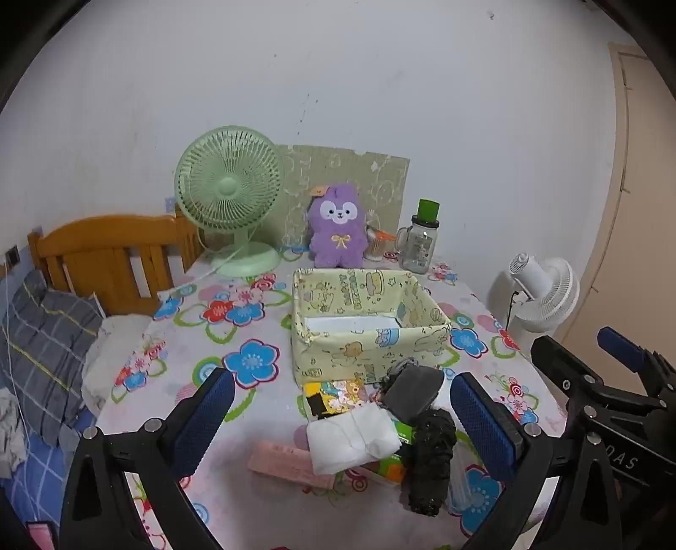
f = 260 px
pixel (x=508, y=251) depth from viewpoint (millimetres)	816
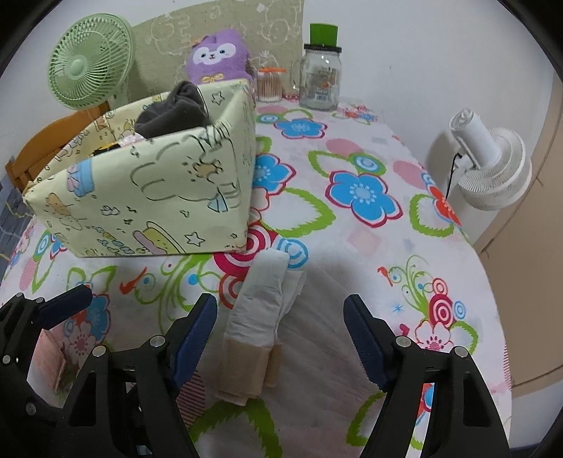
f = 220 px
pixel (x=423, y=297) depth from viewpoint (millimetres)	136
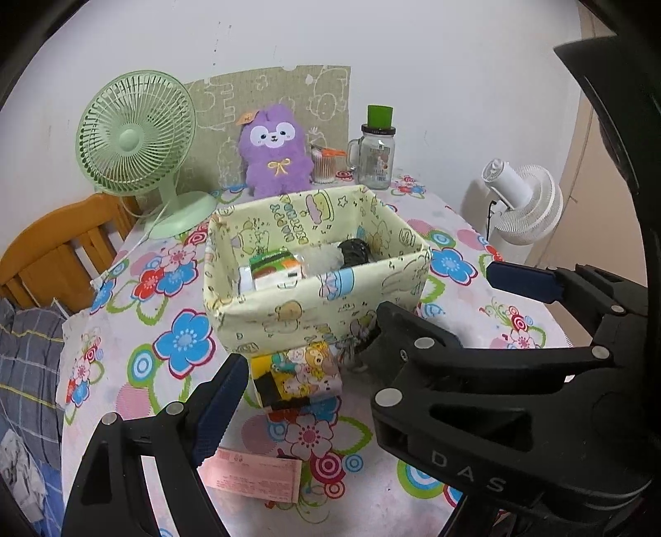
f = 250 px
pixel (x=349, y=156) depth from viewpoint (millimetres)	513
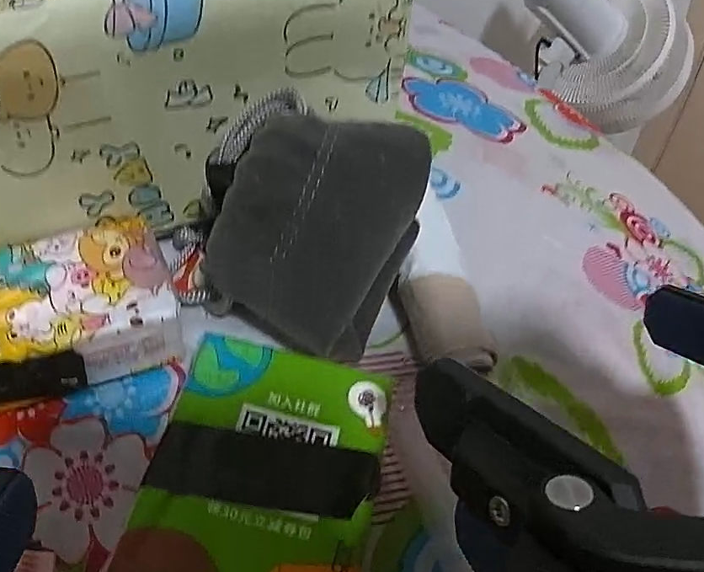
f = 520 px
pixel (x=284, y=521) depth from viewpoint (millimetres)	101
